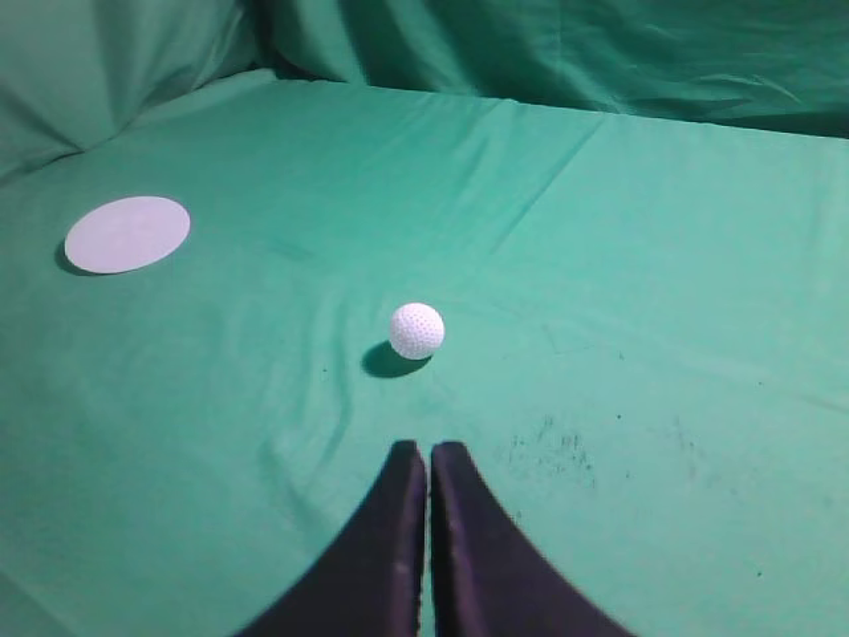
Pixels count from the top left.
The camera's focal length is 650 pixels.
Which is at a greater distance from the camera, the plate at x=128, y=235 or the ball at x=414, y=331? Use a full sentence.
Comparing the ball at x=414, y=331 and the plate at x=128, y=235, the more distant object is the plate.

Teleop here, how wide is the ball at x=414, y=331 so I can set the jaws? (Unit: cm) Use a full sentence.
The real width of the ball at x=414, y=331 is roughly 3.9 cm.

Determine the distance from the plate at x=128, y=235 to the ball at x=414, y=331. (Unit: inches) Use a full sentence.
A string stretched from the plate at x=128, y=235 to the ball at x=414, y=331 would measure 14.7 in.

